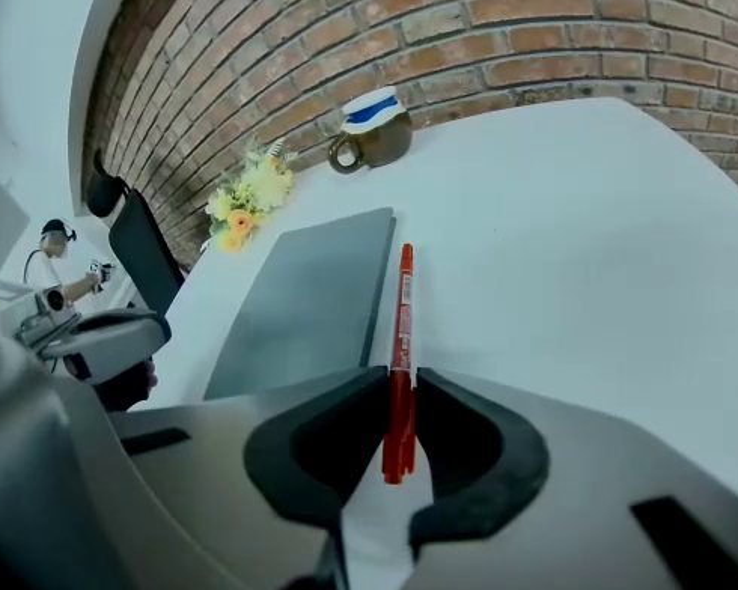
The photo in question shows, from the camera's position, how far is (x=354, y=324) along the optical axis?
15.8 cm

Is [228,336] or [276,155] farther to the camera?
[276,155]

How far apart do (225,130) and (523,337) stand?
787 millimetres

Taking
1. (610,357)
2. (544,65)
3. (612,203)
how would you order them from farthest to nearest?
(544,65), (612,203), (610,357)

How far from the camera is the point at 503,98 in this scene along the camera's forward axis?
291 millimetres

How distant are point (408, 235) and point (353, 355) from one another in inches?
4.34

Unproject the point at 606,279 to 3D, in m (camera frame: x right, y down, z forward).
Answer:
(0.141, -0.004, 0.094)

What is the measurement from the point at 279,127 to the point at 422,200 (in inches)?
19.52

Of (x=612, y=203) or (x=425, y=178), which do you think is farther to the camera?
(x=425, y=178)

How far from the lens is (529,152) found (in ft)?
0.569

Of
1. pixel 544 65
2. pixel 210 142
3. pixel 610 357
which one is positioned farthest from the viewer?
pixel 210 142

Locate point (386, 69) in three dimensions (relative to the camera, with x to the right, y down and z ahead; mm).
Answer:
(17, -422, 309)

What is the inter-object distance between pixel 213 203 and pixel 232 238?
0.079 m

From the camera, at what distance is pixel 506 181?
0.554ft

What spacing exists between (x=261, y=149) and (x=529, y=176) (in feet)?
1.350

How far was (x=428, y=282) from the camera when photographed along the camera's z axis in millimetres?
159

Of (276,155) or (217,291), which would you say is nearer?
(217,291)

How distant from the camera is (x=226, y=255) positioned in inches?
14.31

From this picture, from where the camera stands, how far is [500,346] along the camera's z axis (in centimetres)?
11.4

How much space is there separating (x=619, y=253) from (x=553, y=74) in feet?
1.409

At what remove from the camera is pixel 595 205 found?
0.375 ft

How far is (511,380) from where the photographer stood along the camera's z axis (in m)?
0.103

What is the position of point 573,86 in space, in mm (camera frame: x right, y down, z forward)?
(375, -385, 214)
